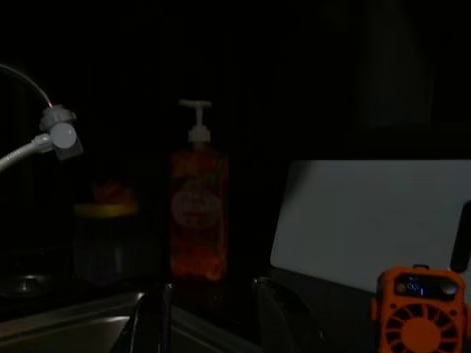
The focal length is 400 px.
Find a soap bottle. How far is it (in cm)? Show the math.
Location: (199, 169)
Opposite edges: (198, 278), (200, 101)
Size in pixels = sqrt((200 - 198)^2 + (278 - 101)^2) = 177 px
True size: about 27.5 cm
Depth = focal length * true size / size in pixels = 400 * 27.5 / 177 = 62.1 cm
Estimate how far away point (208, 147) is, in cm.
62.9
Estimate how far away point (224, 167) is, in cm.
61.9
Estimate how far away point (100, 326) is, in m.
0.573
